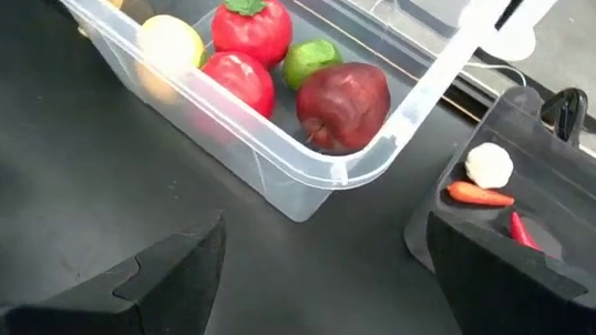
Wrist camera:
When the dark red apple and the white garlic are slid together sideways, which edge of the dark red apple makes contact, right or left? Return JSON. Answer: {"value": "right"}
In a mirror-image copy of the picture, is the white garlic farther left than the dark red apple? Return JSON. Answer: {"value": "yes"}
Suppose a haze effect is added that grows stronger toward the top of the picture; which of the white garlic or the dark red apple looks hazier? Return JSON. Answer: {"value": "the dark red apple"}
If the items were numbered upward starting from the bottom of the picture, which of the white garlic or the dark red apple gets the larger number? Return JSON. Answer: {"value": "the dark red apple"}
